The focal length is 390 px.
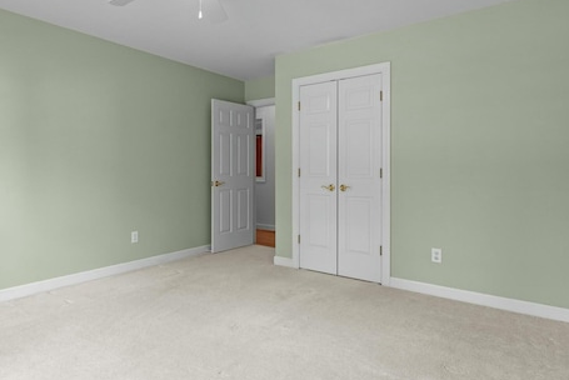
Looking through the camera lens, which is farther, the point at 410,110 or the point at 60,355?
the point at 410,110

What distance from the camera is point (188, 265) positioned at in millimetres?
4394

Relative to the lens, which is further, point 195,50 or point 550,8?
point 195,50

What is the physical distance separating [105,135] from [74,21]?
3.62 ft

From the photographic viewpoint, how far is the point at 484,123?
10.8ft

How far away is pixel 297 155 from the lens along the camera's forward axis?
4.34 meters

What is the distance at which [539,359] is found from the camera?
2.44 m

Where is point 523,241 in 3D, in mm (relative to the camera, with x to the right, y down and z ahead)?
(1807, 388, 3169)

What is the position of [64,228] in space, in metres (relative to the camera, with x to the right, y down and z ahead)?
(-2.09, 0.36, 3.53)

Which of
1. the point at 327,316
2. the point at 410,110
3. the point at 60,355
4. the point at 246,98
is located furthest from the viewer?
the point at 246,98

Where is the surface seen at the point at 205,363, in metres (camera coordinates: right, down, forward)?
(-0.45, 0.98, 2.22)

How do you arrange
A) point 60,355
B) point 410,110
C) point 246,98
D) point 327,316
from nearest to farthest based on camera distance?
point 60,355, point 327,316, point 410,110, point 246,98

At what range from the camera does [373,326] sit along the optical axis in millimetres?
2835

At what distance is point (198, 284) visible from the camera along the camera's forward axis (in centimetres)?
369

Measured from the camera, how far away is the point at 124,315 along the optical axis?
2861 mm

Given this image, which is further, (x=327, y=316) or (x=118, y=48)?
(x=118, y=48)

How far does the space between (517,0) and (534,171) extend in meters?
1.33

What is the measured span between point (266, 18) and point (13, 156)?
2.48m

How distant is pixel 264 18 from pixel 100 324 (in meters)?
2.76

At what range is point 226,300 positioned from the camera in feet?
10.7

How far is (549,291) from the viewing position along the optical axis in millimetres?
3088

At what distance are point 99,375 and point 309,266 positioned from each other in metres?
2.62

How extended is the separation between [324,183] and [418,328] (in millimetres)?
1767
